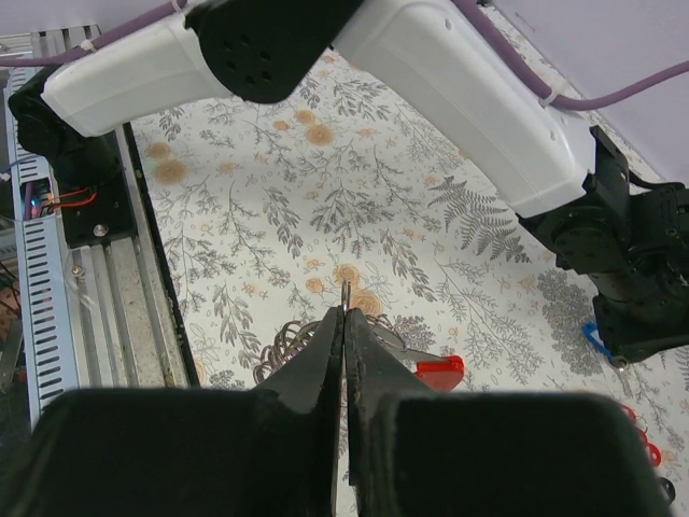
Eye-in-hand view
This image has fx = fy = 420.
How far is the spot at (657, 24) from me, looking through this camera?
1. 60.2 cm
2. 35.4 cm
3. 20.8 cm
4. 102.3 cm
1
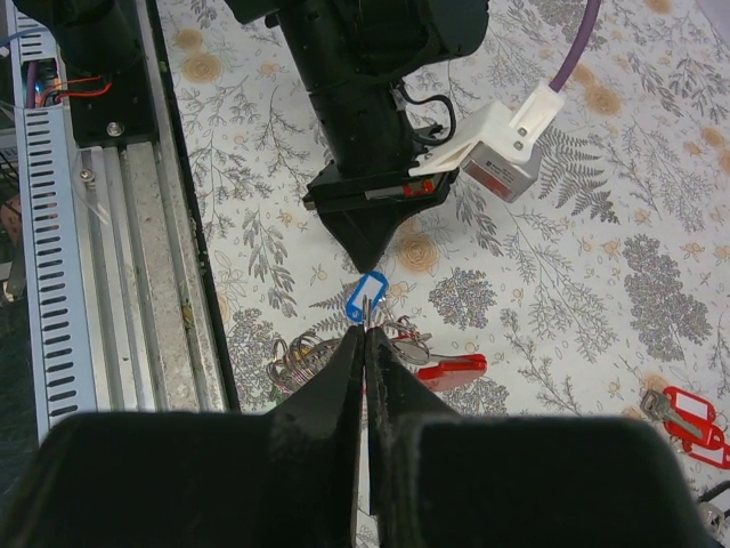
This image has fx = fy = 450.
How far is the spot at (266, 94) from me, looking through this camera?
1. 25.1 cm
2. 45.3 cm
2
